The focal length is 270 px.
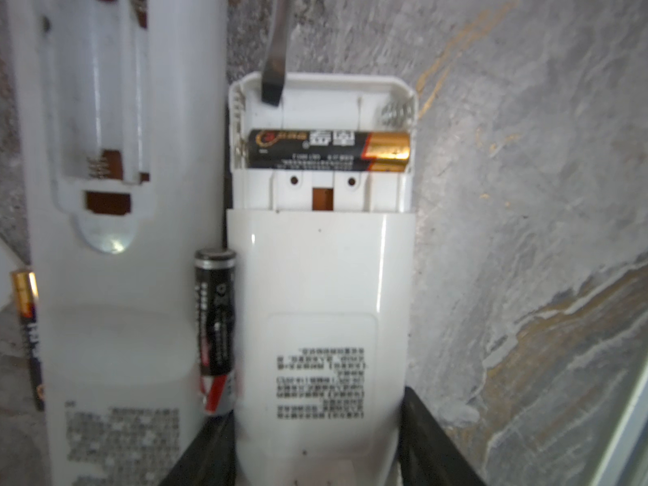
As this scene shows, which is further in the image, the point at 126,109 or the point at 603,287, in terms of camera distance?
the point at 603,287

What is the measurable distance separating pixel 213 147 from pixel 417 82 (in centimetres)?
6.4

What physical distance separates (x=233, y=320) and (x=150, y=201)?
0.035 m

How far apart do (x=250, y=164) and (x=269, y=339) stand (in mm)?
44

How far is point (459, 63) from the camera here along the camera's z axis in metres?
0.087

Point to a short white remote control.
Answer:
(321,295)

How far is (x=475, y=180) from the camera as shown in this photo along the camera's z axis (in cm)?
9.1

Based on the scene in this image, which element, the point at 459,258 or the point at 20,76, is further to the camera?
the point at 459,258

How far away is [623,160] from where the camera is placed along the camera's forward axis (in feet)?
0.304

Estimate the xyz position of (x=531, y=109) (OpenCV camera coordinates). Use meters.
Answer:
(0.066, -0.039, 0.089)

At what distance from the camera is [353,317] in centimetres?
7.4

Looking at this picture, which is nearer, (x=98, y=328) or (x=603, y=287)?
(x=98, y=328)

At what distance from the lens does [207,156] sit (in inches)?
2.83

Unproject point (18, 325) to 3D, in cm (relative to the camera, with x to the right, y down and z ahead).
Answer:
(-10.4, 2.6, 8.9)

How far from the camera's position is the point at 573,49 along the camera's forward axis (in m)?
0.088

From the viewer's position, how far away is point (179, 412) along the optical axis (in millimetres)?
76

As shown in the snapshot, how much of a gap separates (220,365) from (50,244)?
0.053 metres

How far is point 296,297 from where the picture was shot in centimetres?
7.2
